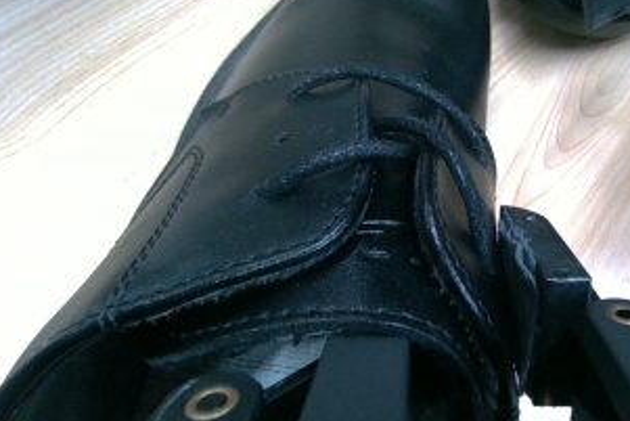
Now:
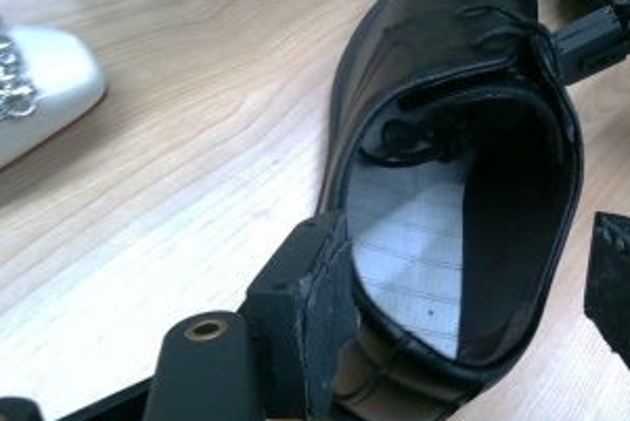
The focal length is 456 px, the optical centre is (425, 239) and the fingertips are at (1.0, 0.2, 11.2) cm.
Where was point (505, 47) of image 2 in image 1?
[348, 189]
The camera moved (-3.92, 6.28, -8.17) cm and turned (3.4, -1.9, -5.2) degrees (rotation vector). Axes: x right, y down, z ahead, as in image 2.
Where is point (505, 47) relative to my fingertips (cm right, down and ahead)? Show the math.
In image 1: (348, 189)
Lens distortion: small
Corrected for the turn = (348, 189) rotated by (-3.4, 1.9, 5.2) degrees = (367, 210)
Parallax in y = 210 - 47 = 163 px
Pixels from centre = 210 - 239 = -29 px
Depth = (focal length · move down - pixels from centre · move ahead) / parallax = (456 · 6.28 - (-29) · (-8.17)) / 163 = (2863.68 - 236.93) / 163 = 2626.75 / 163 = 16.1 cm
Right of the camera = (x - centre x) · depth / focal length = (505 - 425) · 16.1 / 456 = 2.8 cm
Down from the camera = (y - centre y) · depth / focal length = (47 - 239) · 16.1 / 456 = -6.8 cm
From the fingertips = (right, down, depth) - fingertips = (2.8, -6.8, 16.1) - (1.0, 0.2, 11.2) = (1.8, -7.0, 4.9) cm
Between the fingers? no
